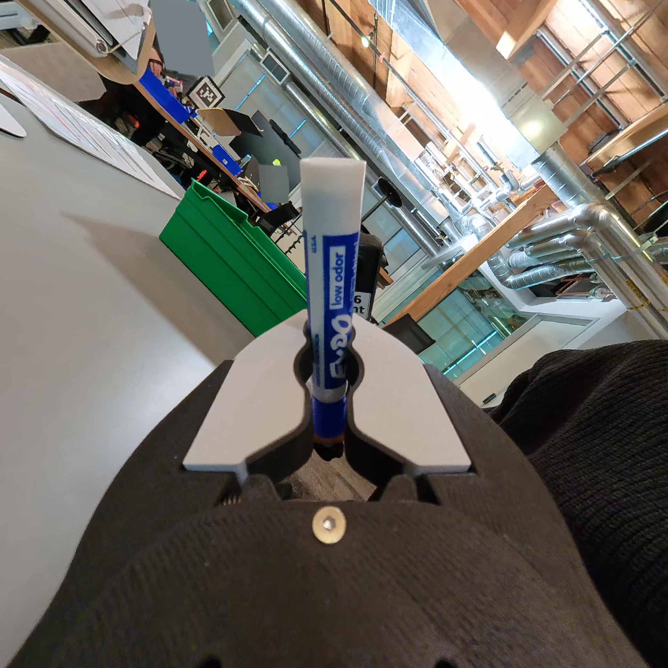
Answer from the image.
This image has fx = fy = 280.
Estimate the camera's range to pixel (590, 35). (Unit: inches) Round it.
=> 84 inches
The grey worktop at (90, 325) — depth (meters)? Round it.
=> 0.22 meters
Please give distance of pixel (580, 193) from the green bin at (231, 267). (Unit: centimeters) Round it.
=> 303 centimeters
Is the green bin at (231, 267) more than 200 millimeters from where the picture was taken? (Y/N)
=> Y
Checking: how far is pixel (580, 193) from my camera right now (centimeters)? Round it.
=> 227 centimeters
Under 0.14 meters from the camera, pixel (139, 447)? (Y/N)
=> Y
